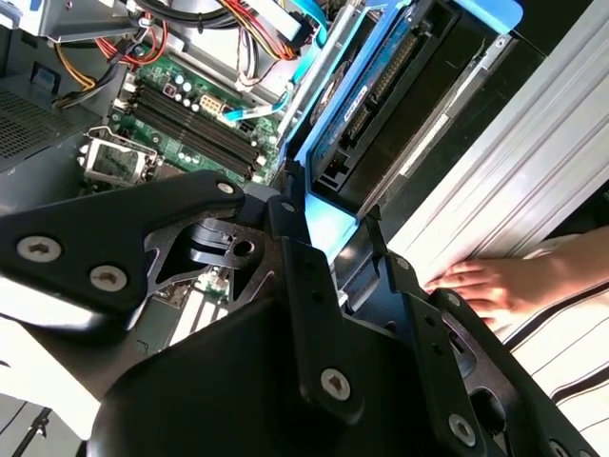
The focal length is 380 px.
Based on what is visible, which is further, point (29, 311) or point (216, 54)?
point (216, 54)

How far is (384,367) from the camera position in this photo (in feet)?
0.266

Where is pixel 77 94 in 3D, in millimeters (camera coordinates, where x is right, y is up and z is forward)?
(-213, 125, 353)

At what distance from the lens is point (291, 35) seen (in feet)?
0.559

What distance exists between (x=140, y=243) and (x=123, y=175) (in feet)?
1.228

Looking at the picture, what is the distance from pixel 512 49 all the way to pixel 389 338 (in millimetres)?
189

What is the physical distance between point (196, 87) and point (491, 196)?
342 mm

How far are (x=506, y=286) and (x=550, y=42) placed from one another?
31.1 centimetres

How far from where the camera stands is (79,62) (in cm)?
36.5

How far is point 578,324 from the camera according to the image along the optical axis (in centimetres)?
52.3

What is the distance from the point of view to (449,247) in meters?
0.467

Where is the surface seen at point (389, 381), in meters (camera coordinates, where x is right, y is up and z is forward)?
(0.018, -0.032, 0.078)

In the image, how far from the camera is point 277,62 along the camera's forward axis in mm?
360

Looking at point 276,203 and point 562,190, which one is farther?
point 562,190

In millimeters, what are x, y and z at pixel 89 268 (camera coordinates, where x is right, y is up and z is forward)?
(-37, -7, 66)

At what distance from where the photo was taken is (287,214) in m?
0.112

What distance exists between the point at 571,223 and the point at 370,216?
0.452 metres

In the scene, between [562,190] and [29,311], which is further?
[562,190]

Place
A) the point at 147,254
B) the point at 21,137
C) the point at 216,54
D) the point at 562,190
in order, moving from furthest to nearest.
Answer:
the point at 562,190
the point at 216,54
the point at 21,137
the point at 147,254

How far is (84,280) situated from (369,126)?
0.108 meters

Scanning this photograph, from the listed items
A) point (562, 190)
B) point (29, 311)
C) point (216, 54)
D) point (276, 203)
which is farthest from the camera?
point (562, 190)

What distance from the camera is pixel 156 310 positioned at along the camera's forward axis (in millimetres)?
430

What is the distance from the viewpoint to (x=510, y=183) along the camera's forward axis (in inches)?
16.60
